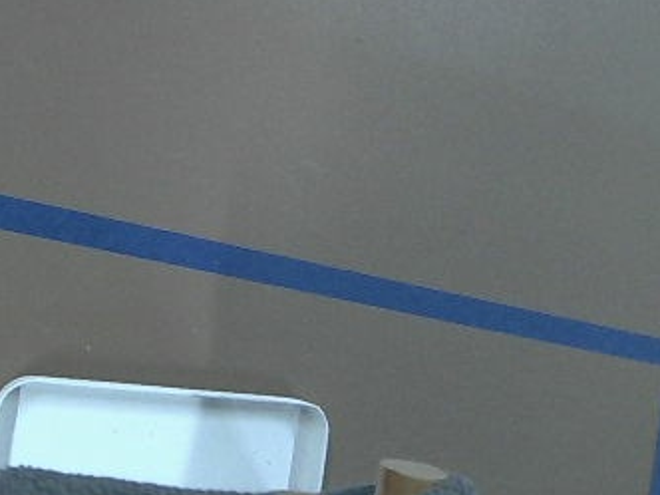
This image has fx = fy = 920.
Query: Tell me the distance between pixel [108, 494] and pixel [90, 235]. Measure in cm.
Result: From pixel [108, 494] to pixel [90, 235] it is 12.0 cm.
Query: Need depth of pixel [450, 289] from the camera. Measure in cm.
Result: Relative to the camera, pixel [450, 289] sits at a depth of 33.2 cm.
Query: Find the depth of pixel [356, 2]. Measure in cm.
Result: Pixel [356, 2] sits 31.1 cm from the camera.
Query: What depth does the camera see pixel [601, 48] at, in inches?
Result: From the viewpoint of this photo, pixel [601, 48] is 14.2 in away.
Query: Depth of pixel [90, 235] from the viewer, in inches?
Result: From where the picture was taken, pixel [90, 235] is about 10.7 in away.
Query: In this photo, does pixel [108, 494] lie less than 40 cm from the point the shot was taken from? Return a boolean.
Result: True
